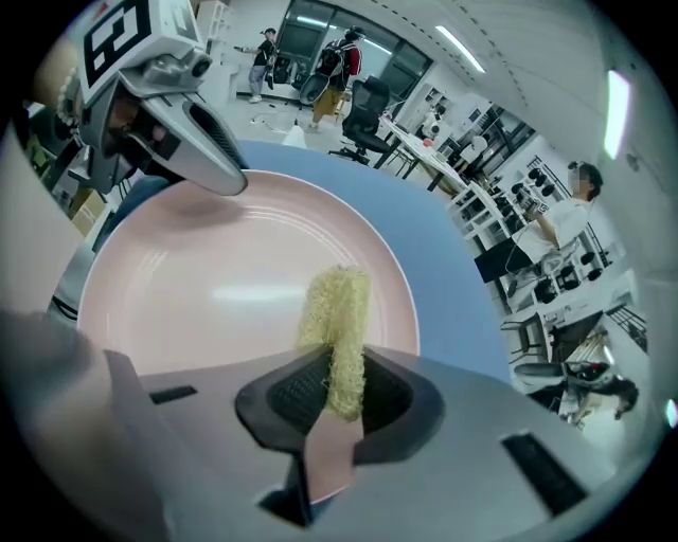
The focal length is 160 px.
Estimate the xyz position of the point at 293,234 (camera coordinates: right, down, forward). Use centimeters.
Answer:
(-4.8, -3.0, 14.6)

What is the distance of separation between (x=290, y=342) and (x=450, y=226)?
397 millimetres

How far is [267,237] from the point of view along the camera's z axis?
0.135 m

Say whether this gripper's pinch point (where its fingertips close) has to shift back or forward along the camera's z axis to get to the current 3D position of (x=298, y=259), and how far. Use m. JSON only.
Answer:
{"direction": "forward", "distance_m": 0.031}

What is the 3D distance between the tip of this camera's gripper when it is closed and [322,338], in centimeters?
1.6

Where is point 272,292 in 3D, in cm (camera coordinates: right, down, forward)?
(-5.6, 2.1, 11.8)

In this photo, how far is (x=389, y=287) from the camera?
0.458 feet

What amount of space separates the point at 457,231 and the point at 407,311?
1.080 ft

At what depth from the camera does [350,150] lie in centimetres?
180.8

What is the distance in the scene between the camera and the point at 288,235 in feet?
0.471

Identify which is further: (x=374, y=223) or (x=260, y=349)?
(x=374, y=223)

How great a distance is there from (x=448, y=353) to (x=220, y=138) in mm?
347

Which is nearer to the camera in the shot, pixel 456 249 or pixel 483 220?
pixel 456 249

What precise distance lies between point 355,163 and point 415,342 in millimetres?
306

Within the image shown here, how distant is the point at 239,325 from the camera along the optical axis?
0.098m

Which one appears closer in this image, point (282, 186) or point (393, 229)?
point (282, 186)

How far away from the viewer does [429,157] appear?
3.021ft

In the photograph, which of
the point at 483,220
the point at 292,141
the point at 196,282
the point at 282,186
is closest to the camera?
the point at 196,282

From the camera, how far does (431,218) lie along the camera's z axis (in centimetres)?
29.8

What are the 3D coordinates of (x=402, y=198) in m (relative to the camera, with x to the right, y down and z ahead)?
(0.110, -0.130, 0.281)

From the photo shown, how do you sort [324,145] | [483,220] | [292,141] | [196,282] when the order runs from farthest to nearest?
[483,220] > [324,145] > [292,141] > [196,282]

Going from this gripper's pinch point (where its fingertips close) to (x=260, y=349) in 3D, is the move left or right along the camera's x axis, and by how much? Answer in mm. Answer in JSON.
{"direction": "left", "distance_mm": 51}

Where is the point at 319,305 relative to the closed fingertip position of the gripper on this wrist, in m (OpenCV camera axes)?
(-0.014, -0.020, 0.024)

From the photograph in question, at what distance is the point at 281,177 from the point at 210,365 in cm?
16.4

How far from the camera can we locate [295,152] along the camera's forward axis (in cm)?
21.8

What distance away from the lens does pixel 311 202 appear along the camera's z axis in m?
0.150

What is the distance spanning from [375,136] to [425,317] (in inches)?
89.29
